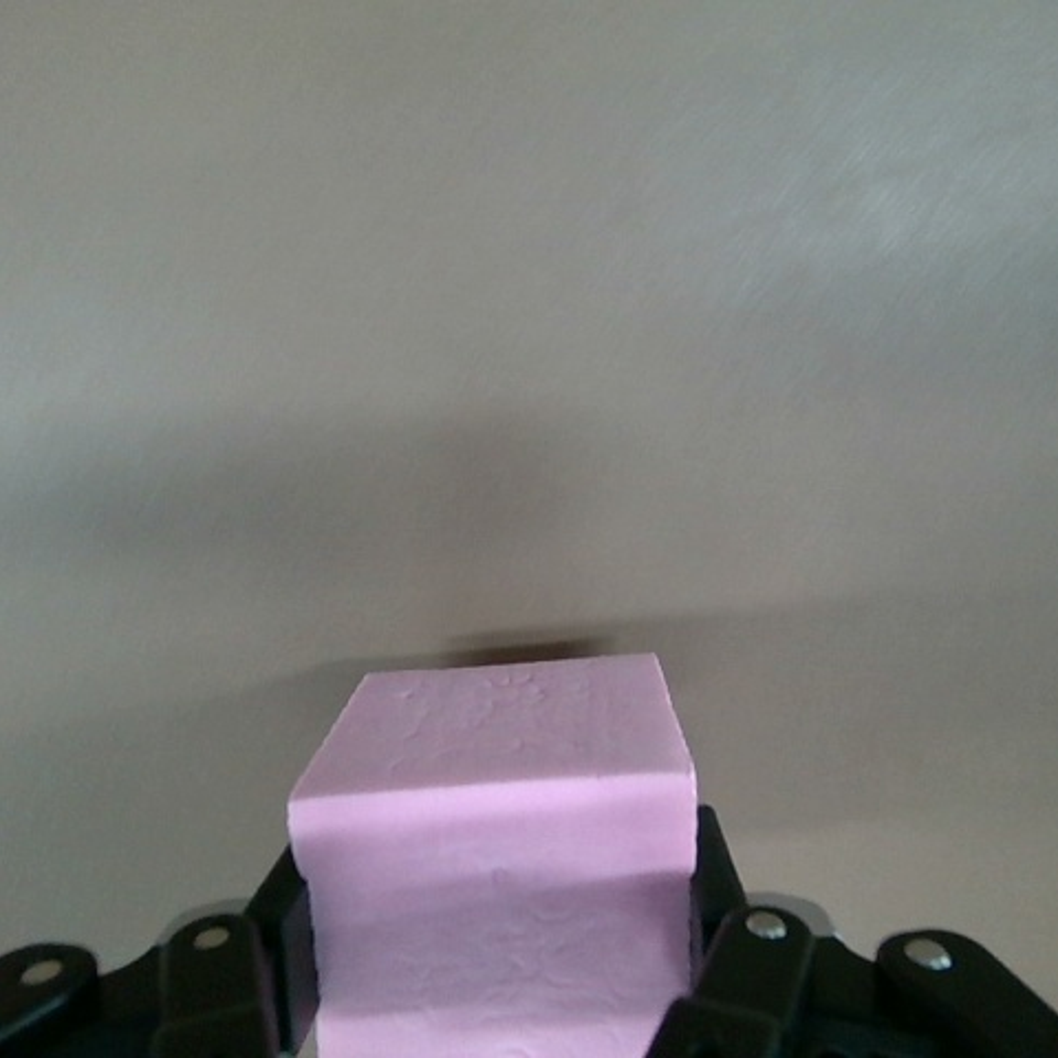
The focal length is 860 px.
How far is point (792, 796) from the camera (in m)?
0.220
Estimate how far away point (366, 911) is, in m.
0.125
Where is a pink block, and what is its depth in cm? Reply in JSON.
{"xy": [490, 821], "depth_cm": 12.3}
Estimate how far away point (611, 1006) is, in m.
0.127
